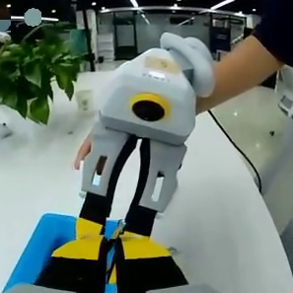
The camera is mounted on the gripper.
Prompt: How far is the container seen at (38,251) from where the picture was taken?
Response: 23 cm

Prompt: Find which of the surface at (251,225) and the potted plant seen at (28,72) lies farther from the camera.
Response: the potted plant seen at (28,72)

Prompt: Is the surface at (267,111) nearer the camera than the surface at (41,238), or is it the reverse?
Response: the surface at (41,238)

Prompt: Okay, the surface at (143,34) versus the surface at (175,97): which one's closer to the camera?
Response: the surface at (175,97)

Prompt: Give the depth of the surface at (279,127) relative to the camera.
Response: 260 cm

